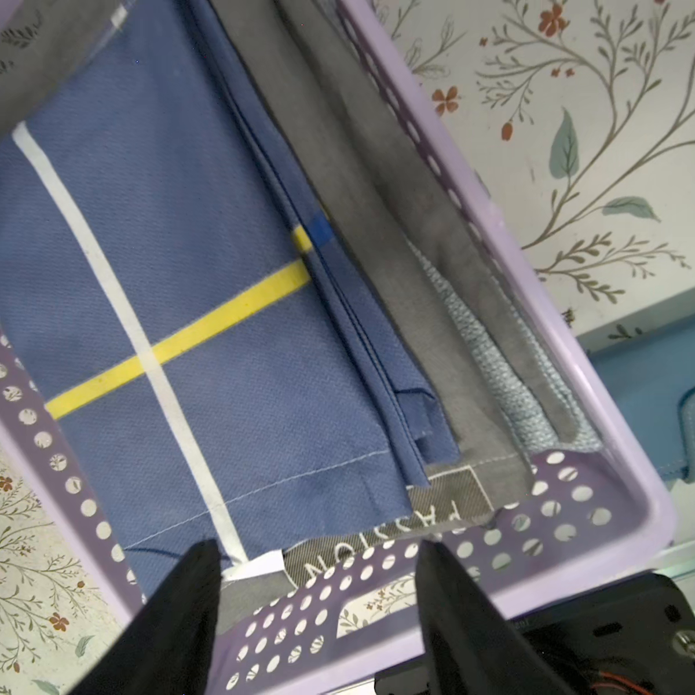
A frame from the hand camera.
What vertical offset, in the gripper frame, lies between the pale blue towel near 505,372 and the gripper's approach axis?
0.5 centimetres up
The grey cloth near 383,180 sideways from the fingers: how far?
A. 2.1 centimetres right
B. 2.1 centimetres left
A.
How far forward until the jaws are level with the pale blue towel near 505,372?
A. 7.9 centimetres
B. 13.3 centimetres
A.
Vertical offset of the grey cloth near 383,180 w.r.t. gripper axis, end-effector frame.
A. 7.3 centimetres up
B. 7.3 centimetres down
A.
